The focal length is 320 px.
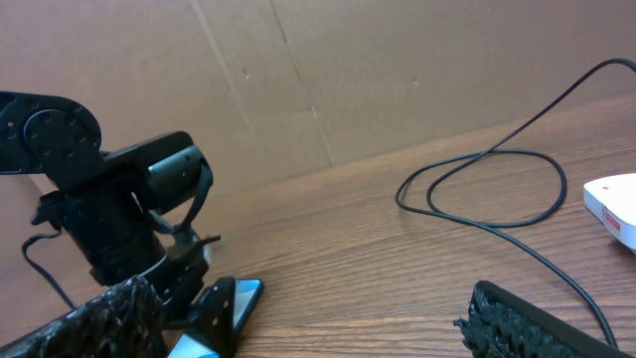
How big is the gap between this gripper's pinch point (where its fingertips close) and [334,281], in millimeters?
286

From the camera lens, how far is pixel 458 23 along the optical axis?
50.0 cm

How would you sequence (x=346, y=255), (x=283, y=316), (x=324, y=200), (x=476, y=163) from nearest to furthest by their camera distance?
(x=283, y=316)
(x=346, y=255)
(x=476, y=163)
(x=324, y=200)

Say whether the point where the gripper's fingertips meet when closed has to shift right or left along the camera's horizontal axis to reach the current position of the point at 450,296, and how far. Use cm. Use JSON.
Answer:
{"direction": "right", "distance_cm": 12.5}

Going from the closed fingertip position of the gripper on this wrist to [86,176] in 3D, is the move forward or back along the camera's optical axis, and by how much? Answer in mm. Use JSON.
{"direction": "forward", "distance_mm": 158}

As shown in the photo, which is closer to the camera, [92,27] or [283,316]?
[283,316]

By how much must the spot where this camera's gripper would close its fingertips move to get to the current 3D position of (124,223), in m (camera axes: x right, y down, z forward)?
(-0.165, 0.005, 0.183)

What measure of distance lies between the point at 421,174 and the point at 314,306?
26.9cm

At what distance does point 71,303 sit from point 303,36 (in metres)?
0.618

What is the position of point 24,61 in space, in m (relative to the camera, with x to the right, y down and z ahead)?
(-0.647, -0.259, 0.712)

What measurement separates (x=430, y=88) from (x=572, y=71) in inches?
8.23

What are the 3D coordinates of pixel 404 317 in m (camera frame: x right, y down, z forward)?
(0.082, 0.128, 0.292)

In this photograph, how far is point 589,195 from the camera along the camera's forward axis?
307 millimetres

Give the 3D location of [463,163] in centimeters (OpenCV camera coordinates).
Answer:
(22.3, -2.1, 48.4)

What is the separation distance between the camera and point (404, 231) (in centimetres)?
39.9

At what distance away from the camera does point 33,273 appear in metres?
0.768

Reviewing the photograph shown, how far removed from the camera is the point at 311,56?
57.3 centimetres

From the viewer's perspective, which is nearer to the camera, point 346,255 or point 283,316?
point 283,316

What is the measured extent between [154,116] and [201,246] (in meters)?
0.463

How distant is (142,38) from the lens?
0.628m

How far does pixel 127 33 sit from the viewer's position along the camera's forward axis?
62.9 cm

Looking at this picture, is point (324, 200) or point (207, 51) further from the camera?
point (207, 51)

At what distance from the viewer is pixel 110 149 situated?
30.47 inches

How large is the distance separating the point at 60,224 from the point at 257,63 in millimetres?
434

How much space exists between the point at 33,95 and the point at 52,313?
0.504m

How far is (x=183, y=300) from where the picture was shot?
0.287 m

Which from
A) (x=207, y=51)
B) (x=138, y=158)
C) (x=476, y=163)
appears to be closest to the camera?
(x=138, y=158)
